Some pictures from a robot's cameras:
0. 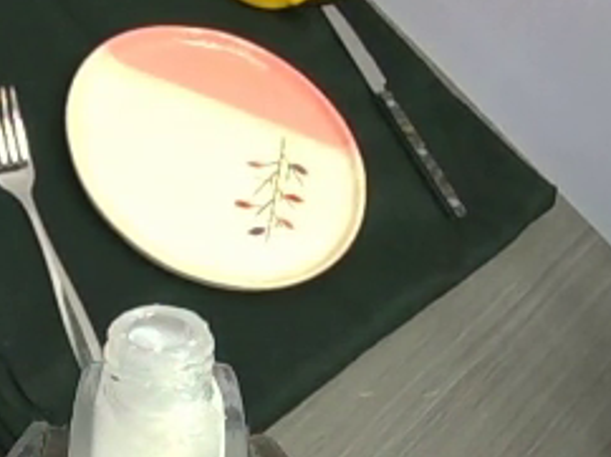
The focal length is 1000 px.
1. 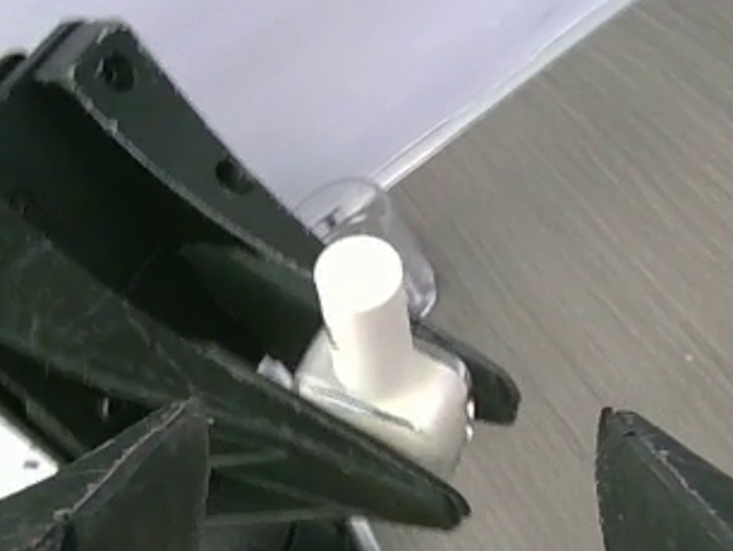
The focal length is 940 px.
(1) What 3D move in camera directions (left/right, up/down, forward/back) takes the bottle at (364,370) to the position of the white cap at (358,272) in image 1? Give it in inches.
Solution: left by 0.0 inches, then up by 0.7 inches, then back by 0.6 inches
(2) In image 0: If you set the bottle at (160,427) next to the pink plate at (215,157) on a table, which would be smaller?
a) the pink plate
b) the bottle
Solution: b)
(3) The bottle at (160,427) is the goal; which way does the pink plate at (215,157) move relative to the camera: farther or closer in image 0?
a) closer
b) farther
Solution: a)
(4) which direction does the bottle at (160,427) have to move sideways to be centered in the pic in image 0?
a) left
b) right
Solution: b)
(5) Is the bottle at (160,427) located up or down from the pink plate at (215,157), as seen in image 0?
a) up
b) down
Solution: b)
